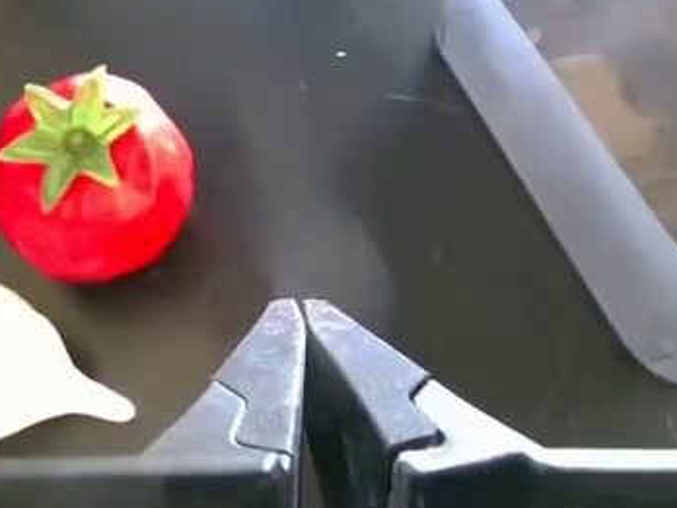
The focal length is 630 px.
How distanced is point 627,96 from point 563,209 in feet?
0.253

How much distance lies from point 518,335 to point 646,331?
0.039 meters

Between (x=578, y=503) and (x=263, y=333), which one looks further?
(x=263, y=333)

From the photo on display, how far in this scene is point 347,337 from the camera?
0.089 meters

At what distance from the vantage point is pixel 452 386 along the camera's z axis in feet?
0.746

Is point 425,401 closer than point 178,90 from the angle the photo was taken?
Yes

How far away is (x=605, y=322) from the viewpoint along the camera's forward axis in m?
0.239

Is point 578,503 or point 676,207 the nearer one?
point 578,503

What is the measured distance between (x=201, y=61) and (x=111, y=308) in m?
0.116

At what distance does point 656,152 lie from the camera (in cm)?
26.6

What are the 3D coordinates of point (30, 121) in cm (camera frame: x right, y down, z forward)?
(-9.9, -4.2, 18.7)

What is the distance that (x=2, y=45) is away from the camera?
26.3 cm

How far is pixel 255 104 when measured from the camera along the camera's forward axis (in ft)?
0.858

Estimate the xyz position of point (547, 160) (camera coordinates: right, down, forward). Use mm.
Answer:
(71, -33, 227)

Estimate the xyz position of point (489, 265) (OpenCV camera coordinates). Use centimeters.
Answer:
(5.5, 0.4, 24.5)

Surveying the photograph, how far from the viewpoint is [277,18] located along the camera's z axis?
279mm

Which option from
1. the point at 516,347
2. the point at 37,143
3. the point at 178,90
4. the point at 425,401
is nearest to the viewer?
the point at 425,401

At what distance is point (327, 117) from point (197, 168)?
5.8cm

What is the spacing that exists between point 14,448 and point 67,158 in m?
0.103

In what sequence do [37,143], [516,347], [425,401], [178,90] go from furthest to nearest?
1. [178,90]
2. [516,347]
3. [37,143]
4. [425,401]

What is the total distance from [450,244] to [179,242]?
103 millimetres

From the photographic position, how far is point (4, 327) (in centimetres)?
19.1

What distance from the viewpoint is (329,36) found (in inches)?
10.93
